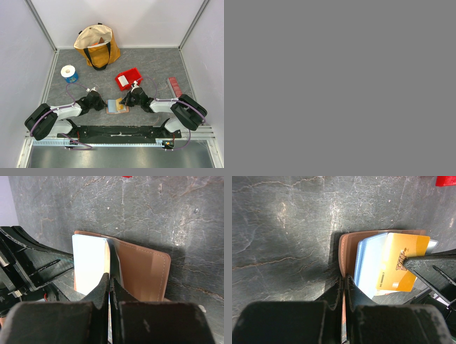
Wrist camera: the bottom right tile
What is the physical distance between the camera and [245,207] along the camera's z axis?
3.04 inches

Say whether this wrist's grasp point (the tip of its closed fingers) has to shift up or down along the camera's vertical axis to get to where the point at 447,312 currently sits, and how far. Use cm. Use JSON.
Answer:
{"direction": "down", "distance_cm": 13.2}

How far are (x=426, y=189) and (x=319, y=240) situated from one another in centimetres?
18.0

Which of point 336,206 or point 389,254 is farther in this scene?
point 389,254

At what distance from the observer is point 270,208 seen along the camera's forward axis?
0.279 feet

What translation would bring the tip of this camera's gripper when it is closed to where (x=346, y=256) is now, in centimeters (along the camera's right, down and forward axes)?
(0.2, -2.3, -1.1)

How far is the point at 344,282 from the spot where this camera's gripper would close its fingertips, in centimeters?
2.0

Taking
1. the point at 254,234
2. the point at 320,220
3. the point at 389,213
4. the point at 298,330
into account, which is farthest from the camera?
the point at 389,213

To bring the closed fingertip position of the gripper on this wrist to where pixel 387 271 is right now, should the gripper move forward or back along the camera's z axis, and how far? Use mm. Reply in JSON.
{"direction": "forward", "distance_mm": 33}

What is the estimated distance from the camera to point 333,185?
0.10 m

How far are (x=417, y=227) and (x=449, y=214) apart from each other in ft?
0.46

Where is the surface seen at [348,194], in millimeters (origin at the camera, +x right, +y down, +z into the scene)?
(2, -56, 116)

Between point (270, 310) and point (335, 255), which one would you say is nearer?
point (270, 310)

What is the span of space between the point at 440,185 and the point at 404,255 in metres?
0.09

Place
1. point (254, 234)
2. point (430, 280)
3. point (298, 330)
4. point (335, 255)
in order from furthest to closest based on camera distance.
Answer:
point (430, 280) → point (335, 255) → point (254, 234) → point (298, 330)

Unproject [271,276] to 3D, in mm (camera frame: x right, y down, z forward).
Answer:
(-56, 12, 103)

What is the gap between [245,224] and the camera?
0.08 m

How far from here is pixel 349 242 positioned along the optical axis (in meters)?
0.14

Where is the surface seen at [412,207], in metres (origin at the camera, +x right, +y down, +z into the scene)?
(0.092, -0.074, 0.190)

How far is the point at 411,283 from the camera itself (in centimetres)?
19.6

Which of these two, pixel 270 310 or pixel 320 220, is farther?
pixel 320 220

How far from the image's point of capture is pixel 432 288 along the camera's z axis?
0.589 ft

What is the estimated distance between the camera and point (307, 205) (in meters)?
0.10

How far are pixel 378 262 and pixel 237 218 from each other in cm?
13.7

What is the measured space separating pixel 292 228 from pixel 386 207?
10.9cm

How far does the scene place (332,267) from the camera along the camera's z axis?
0.14 metres

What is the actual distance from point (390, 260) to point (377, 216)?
59mm
